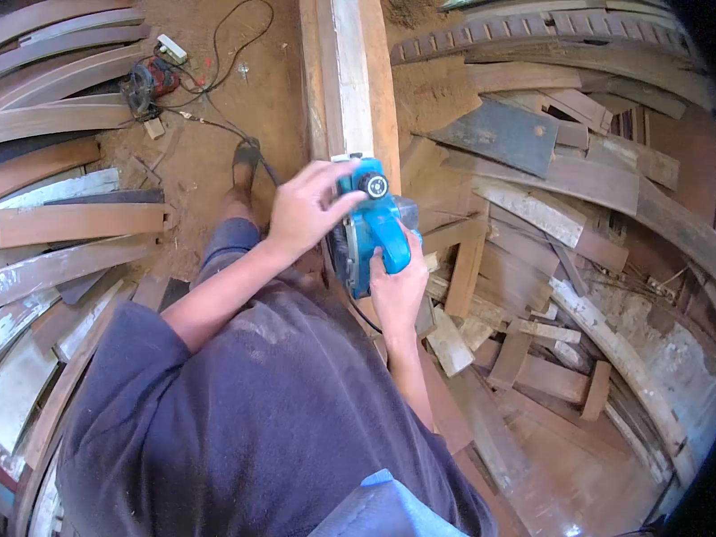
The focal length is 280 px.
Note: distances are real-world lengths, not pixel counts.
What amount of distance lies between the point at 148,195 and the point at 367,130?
1.12 metres

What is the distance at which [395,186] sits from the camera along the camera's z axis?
2.069 ft

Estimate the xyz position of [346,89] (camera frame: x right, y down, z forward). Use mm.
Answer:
(-11, -297, 389)

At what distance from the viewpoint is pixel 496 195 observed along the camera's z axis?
1242 millimetres

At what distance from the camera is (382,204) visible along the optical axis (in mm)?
420

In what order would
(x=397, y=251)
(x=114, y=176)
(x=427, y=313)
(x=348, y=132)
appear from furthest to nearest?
(x=427, y=313)
(x=114, y=176)
(x=348, y=132)
(x=397, y=251)

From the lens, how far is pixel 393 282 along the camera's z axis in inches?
14.47

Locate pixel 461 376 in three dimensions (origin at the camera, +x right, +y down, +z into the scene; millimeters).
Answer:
(565, 573, 1323)

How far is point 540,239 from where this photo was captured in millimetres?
1188

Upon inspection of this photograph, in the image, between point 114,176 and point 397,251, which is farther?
point 114,176

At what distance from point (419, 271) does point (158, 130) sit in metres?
1.21

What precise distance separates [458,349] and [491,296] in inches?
13.14

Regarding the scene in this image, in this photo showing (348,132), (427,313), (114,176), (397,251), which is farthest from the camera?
(427,313)

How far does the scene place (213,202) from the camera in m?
1.10

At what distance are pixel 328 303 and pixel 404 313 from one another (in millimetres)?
158

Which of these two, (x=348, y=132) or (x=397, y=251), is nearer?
(x=397, y=251)

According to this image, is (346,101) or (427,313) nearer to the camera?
(346,101)

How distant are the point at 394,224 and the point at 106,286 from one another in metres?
1.45

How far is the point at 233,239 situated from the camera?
650mm

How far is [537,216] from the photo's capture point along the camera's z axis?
1131 mm

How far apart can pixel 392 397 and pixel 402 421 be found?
40 mm

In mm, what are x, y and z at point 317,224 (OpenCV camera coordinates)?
(-52, -57, 354)

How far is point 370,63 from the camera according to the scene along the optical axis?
48.9 cm
